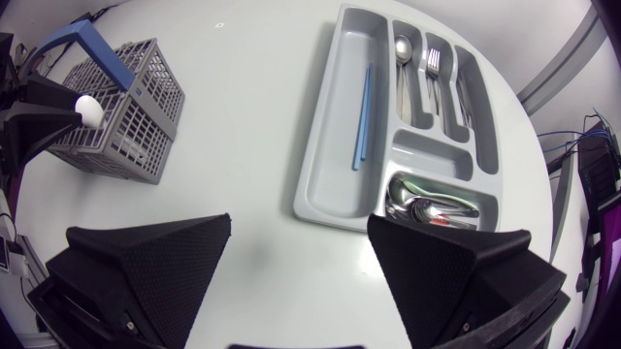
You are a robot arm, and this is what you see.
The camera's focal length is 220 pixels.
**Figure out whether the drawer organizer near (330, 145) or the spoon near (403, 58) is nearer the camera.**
the drawer organizer

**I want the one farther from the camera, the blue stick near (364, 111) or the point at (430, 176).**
the blue stick near (364, 111)

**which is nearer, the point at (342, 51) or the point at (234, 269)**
the point at (234, 269)

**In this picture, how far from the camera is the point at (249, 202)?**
24.5 centimetres

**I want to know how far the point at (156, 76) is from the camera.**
21.9 centimetres

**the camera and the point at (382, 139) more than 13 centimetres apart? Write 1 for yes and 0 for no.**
1

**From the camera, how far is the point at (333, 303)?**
20.7 centimetres

